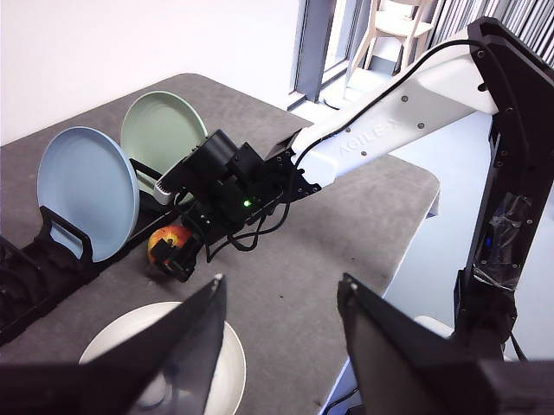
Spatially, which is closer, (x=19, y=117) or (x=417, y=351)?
(x=417, y=351)

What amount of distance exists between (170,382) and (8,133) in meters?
0.923

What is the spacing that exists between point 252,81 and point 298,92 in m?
1.226

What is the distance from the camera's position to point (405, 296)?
5.160 feet

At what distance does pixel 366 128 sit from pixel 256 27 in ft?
3.611

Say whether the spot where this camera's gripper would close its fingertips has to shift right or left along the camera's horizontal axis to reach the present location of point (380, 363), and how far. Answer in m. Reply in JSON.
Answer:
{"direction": "right", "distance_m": 0.023}

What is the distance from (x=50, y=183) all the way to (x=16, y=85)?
1.014ft

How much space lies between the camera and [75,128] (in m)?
0.581

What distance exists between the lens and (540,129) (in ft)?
1.212

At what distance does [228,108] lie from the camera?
1.022 metres

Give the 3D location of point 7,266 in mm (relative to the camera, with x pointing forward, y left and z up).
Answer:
(559, 391, -83)

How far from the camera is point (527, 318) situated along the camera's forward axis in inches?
64.96

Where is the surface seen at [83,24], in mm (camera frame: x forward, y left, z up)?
(835, 423, 389)

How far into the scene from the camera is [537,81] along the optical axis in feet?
1.136

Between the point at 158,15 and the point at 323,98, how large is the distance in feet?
6.133

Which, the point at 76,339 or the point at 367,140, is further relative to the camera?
the point at 76,339

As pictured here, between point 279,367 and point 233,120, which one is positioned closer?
point 279,367

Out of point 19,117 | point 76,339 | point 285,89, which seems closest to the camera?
point 76,339

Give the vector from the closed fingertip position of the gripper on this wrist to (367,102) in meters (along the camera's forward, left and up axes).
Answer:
(0.265, -0.085, 0.134)

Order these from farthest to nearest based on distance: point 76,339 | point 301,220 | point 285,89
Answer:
point 285,89 → point 301,220 → point 76,339

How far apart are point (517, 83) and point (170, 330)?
0.376 metres

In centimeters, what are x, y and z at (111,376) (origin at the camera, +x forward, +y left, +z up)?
(6.1, 2.7, -2.6)

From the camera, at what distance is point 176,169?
486mm

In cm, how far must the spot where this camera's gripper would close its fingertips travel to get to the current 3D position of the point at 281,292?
49.0

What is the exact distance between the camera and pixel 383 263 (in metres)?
0.683

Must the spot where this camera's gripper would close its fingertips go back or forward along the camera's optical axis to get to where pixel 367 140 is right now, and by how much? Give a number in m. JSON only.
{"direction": "forward", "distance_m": 0.285}

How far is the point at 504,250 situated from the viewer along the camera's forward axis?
0.459m
